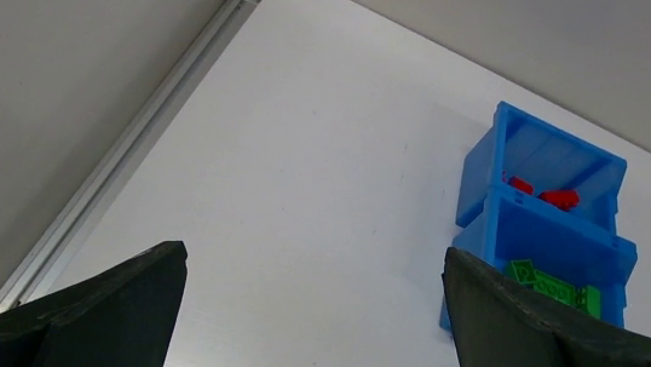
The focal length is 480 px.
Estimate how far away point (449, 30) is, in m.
0.82
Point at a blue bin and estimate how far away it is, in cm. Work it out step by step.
Position in the image: (575, 245)
Edge pixels: (464, 167), (635, 250)
Span in the image = sqrt((635 - 464)**2 + (250 - 167)**2) = 190 px
Actual span ~ 23.5 cm
Distance from the camera = focal length * actual span / span in the image = 480 * 23.5 / 190 = 59.4 cm
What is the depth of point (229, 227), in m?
0.55
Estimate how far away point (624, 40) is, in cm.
73.8
